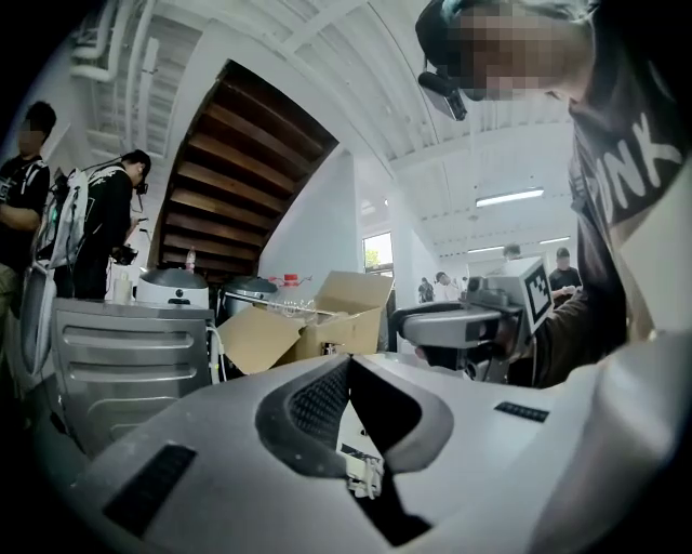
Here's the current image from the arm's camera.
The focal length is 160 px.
Query: Where along the depth axis is the spot at [308, 271], counting from the camera?
Result: The spot at [308, 271] is at a depth of 1.70 m.
Query: What distance is the spot at [295, 190] from the camera at?
Result: The scene depth at the spot at [295, 190] is 1.77 m.
Query: Depth of the spot at [450, 222] from the viewer?
Result: The spot at [450, 222] has a depth from the camera of 3.30 m.
Query: The spot at [225, 269] vs the spot at [388, 149]: how much deeper into the scene is the first?
Result: From the camera, the spot at [225, 269] is more distant than the spot at [388, 149] by 0.35 m.
Query: How far off is the spot at [473, 322] from whoever took this picture?
Result: In this image, the depth of the spot at [473, 322] is roughly 0.14 m.
Query: how far away is the spot at [262, 248] from the camera in this shot
Result: The spot at [262, 248] has a depth from the camera of 2.18 m.
